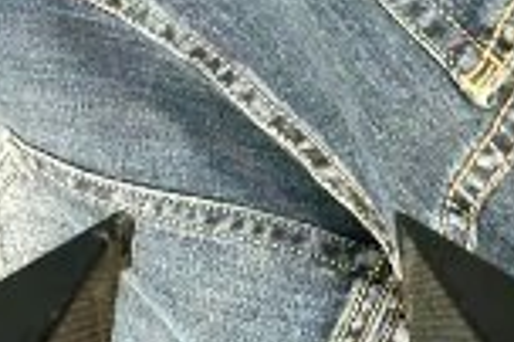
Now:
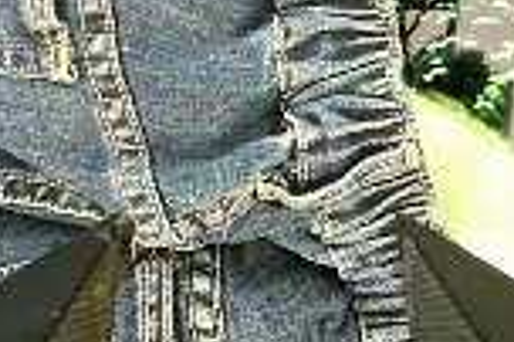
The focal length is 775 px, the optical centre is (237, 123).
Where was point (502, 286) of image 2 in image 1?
on the gripper
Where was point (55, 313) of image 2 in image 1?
on the gripper
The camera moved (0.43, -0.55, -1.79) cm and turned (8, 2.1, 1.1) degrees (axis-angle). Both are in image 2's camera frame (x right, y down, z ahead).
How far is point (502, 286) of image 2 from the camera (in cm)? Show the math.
In image 1: it moves with the camera, so can't triangulate
Depth ≈ 12.0 cm
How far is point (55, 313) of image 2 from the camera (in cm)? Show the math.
In image 1: it moves with the camera, so can't triangulate
Depth ≈ 12.2 cm
